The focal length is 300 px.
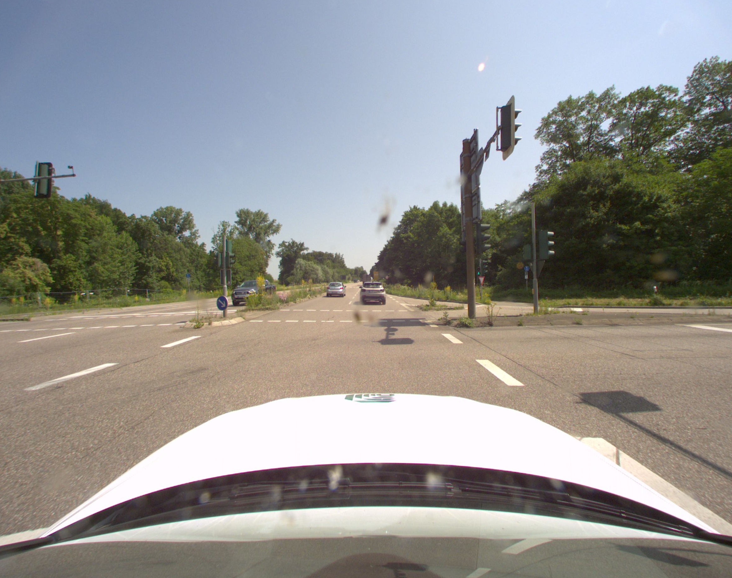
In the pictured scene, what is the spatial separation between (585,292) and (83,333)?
95.3 feet

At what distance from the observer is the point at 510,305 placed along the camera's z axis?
70.5 feet

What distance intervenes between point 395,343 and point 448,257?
3222 centimetres

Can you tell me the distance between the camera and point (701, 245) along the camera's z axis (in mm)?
20045

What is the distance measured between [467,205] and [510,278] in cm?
2068

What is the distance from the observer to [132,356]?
21.8 ft

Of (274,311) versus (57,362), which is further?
(274,311)

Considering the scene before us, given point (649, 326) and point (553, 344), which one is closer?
point (553, 344)

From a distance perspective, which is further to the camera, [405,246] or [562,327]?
[405,246]

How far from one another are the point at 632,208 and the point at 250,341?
2816 centimetres

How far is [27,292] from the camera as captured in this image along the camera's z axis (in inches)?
1613

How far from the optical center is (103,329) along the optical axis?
11.7m

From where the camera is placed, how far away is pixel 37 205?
44525 millimetres

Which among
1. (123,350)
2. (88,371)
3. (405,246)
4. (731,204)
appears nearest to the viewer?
(88,371)

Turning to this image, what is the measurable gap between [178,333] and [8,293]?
45012mm

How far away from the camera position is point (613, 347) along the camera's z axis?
22.7ft

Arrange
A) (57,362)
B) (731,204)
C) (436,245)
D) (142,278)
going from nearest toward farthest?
(57,362) < (731,204) < (436,245) < (142,278)

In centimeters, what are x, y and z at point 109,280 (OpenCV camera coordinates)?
(-4568, -145, 5422)

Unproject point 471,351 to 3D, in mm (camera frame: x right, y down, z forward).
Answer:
(2332, 1361, 6801)

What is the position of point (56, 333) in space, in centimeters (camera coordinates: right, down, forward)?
(-1132, 159, 1118)

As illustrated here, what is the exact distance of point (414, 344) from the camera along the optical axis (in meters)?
7.50

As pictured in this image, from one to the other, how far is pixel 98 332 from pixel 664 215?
33.4m

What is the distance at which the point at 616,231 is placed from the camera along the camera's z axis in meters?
22.8
